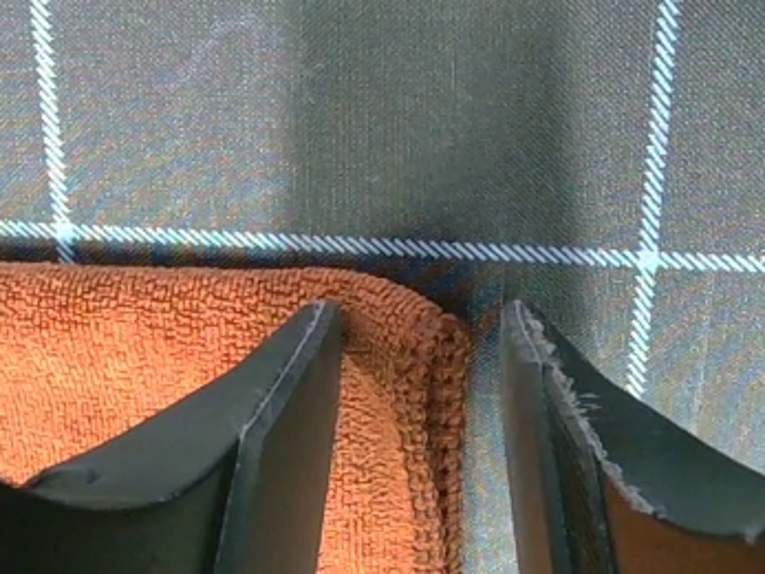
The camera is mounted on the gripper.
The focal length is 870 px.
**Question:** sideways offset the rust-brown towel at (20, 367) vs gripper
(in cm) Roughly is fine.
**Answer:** 7 centimeters to the left.

